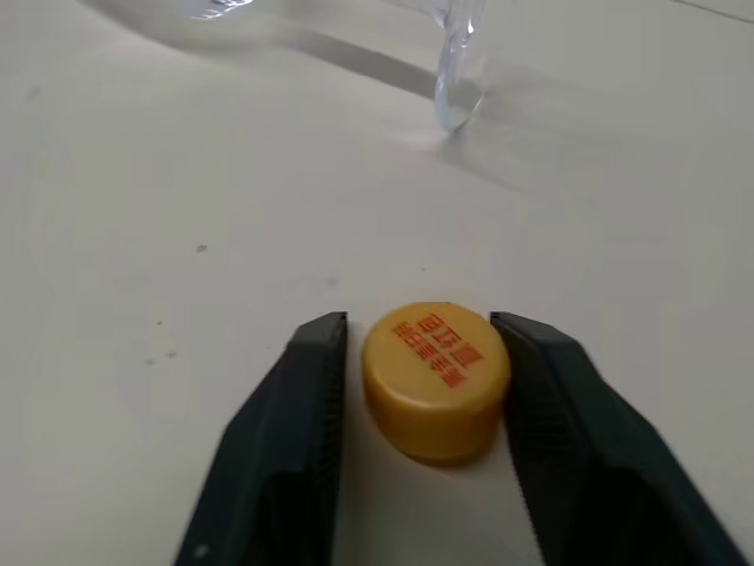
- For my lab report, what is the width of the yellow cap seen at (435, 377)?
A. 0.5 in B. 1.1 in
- B
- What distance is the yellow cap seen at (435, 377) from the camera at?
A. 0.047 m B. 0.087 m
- B
